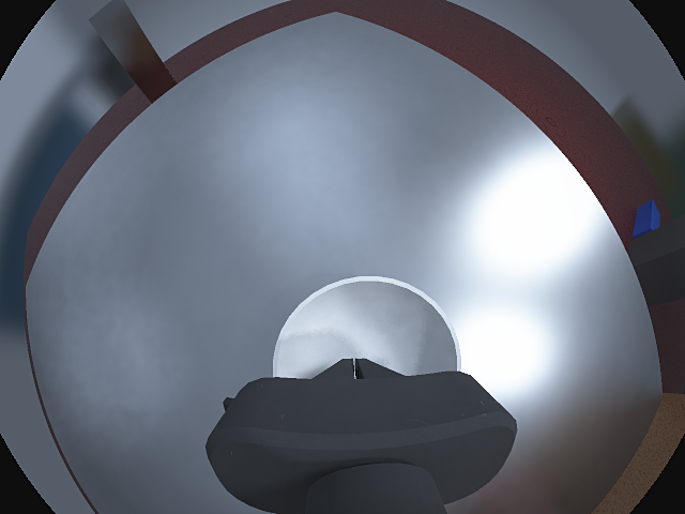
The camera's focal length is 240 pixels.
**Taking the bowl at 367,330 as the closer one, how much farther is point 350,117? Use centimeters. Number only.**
6.0

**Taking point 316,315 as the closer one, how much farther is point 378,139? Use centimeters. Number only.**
5.8

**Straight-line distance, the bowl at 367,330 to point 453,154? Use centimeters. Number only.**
18.7

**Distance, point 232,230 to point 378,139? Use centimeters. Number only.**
16.5

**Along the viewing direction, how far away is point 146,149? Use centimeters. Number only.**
25.1

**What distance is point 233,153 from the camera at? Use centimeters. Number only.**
22.6

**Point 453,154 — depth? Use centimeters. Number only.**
20.9

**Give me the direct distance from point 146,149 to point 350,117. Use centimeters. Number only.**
30.8

